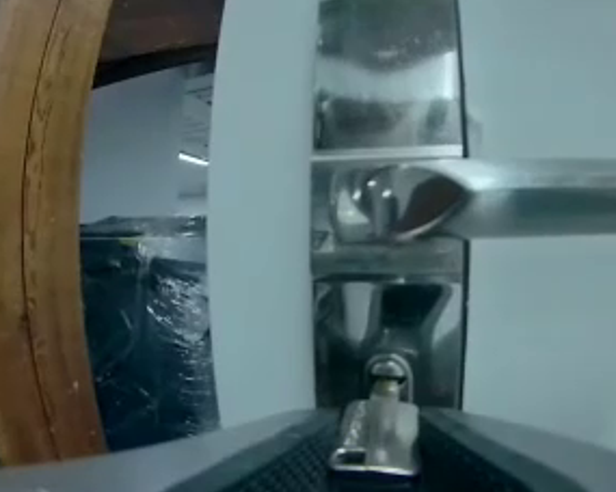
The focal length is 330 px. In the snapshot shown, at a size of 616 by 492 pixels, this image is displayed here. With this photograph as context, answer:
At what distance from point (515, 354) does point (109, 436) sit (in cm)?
104.2

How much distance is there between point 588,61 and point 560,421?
0.172 m

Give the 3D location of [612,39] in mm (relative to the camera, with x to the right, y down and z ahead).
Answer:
(138, -101, 96)

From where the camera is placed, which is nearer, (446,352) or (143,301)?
(446,352)

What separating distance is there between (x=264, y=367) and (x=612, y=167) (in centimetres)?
16.0

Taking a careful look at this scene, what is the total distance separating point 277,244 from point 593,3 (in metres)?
0.197

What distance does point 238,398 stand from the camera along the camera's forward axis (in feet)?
0.540

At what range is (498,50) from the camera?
0.117 metres

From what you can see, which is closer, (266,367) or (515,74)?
(515,74)

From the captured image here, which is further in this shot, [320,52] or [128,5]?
[128,5]

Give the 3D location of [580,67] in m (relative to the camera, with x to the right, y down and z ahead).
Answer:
(0.118, -0.083, 0.104)

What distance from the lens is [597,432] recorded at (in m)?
0.105

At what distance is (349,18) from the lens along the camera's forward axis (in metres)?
0.135

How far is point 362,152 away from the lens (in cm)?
13.4

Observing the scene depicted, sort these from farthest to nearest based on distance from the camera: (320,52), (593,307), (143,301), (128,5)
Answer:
(143,301) > (128,5) > (320,52) > (593,307)

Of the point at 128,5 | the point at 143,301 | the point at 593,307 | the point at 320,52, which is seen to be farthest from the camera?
the point at 143,301

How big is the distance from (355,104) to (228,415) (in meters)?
0.168

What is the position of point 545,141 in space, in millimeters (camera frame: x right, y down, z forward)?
(99, -46, 112)

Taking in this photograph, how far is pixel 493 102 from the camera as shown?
119 millimetres

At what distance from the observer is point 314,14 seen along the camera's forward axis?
0.145m

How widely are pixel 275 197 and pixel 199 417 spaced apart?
834 mm

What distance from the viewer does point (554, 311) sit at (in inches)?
4.45

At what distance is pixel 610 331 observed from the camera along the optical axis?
0.103m
